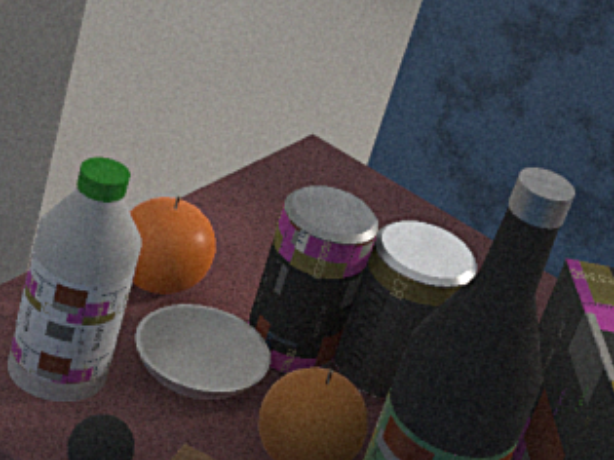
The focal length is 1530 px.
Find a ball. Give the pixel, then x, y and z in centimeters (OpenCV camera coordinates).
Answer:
(100, 447), at (-12.0, 12.7, 92.3)

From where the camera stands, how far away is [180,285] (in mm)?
1095

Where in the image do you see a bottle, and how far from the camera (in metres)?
(76, 287), 0.949 metres

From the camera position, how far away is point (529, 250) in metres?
0.768

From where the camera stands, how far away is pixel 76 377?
98.9 centimetres

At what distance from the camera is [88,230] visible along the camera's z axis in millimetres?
938

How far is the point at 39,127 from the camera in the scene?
5.061 feet

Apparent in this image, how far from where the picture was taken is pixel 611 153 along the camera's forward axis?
1.391 m

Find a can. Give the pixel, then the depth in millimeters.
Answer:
(398, 299), 1034 millimeters
